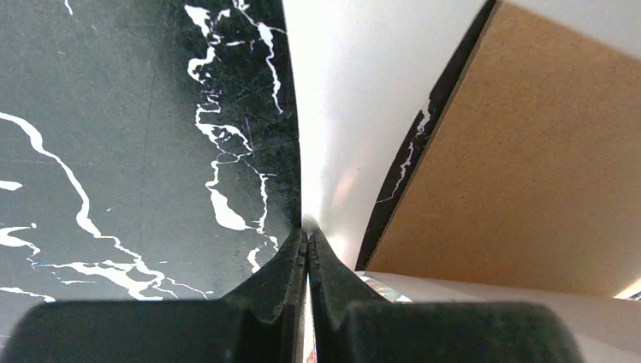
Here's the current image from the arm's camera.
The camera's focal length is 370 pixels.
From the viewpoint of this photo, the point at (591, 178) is 152mm away.
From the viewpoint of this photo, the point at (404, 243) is 168mm away.
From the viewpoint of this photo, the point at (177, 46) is 78mm away.
